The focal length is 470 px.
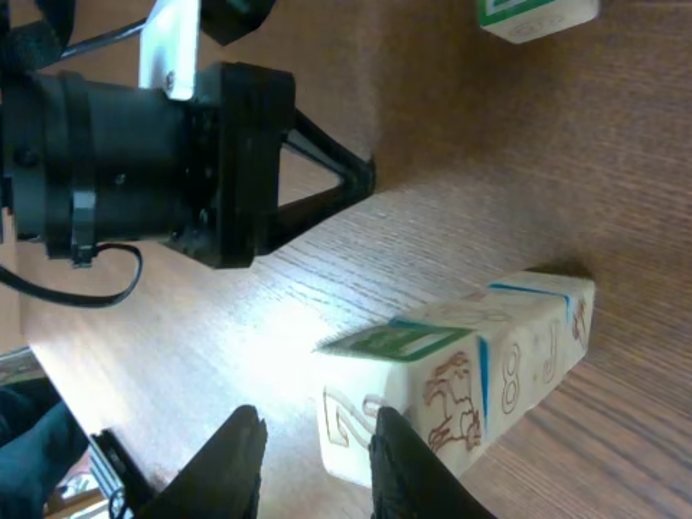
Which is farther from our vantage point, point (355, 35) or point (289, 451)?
point (289, 451)

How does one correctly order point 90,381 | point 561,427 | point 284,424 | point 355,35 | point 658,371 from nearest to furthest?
point 658,371 → point 561,427 → point 355,35 → point 284,424 → point 90,381

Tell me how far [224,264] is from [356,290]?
117mm

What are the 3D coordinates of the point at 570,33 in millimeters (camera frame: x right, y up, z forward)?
(82, 83, 176)

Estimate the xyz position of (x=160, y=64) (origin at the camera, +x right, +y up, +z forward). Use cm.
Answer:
(-7.0, 7.4, 17.1)

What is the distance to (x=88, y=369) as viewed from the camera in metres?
0.559

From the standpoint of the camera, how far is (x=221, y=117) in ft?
0.470

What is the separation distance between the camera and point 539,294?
0.156 m

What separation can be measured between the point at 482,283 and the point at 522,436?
0.068 m

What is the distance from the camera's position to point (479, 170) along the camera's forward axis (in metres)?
0.205

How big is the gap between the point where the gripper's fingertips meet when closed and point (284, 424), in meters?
0.237

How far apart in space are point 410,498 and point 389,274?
0.181 meters

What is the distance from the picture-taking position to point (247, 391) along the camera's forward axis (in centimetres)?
34.0

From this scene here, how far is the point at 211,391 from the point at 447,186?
0.261m

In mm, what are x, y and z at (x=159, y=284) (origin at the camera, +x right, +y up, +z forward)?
(-167, -23, 408)

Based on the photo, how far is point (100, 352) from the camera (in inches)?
20.66

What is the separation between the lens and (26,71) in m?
0.139

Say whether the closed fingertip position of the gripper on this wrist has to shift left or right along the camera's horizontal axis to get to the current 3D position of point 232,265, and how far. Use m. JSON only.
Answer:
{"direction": "left", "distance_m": 0.031}

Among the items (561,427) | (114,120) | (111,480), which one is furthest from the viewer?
(111,480)

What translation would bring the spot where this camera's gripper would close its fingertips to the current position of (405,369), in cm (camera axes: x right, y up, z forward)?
(1.9, 1.2, 0.0)

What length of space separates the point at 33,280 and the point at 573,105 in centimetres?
74.2

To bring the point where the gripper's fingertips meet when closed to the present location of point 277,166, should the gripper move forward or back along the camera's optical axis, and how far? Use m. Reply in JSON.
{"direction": "forward", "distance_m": 0.062}

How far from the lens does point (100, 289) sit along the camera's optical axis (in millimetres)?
503

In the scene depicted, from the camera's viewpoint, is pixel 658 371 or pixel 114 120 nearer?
pixel 114 120

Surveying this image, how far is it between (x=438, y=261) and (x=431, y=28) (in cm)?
10.5

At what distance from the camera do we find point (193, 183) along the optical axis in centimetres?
16.2

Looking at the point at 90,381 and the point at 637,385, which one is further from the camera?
the point at 90,381
